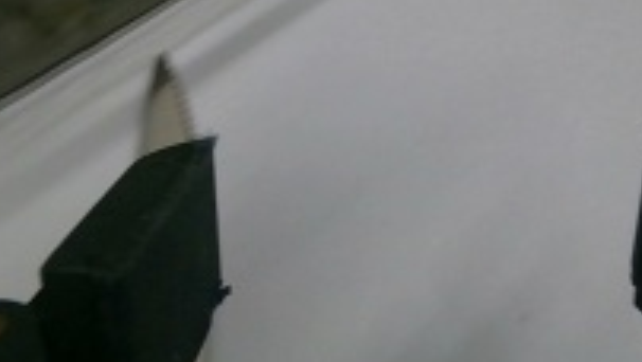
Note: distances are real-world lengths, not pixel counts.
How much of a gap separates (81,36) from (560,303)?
0.146 meters

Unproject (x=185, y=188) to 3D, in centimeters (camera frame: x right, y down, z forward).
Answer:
(-1.7, 0.1, 8.7)

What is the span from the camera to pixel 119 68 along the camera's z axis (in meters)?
0.204

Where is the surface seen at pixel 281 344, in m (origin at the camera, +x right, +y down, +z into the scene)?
(-0.009, 0.037, 0.161)

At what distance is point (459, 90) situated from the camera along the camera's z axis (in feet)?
0.652

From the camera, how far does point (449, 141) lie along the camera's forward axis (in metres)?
0.189

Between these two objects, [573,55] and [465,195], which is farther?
[573,55]

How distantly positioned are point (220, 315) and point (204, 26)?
0.305ft

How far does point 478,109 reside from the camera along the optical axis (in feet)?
0.641

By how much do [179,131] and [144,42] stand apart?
0.126 feet

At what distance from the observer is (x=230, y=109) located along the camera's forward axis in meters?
0.197

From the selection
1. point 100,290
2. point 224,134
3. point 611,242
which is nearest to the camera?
point 100,290

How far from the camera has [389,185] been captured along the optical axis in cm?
18.2

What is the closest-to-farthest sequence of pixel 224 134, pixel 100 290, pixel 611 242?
pixel 100 290 < pixel 611 242 < pixel 224 134

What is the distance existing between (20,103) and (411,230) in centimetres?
11.4

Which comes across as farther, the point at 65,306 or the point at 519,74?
the point at 519,74

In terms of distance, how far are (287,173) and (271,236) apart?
0.019 m

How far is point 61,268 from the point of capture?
70 millimetres

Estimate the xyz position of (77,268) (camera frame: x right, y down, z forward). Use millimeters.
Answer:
(-23, 8, 69)

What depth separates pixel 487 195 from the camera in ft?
0.591

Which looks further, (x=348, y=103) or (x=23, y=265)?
(x=348, y=103)

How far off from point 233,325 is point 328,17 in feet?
0.335

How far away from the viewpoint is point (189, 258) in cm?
8.8
